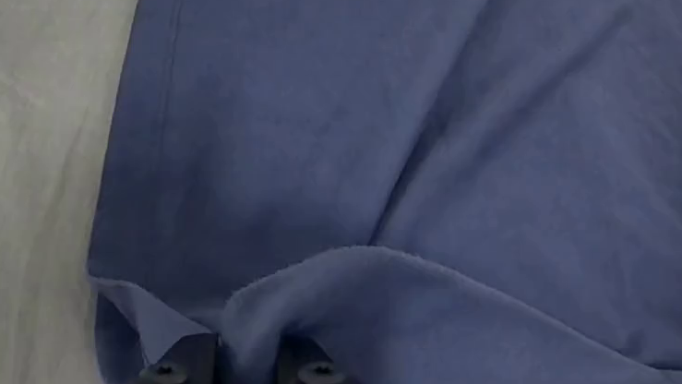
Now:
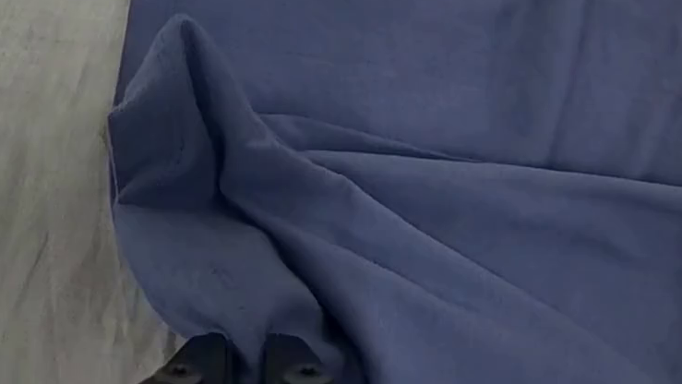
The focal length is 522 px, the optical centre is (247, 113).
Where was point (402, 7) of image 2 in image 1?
out of view
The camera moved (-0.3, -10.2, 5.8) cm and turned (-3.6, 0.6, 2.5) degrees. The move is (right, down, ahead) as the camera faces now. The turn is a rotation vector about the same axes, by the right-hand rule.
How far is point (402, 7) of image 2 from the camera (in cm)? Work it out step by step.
Same point in image 1: out of view, so can't triangulate
Depth by eye ≈ 24.9 cm
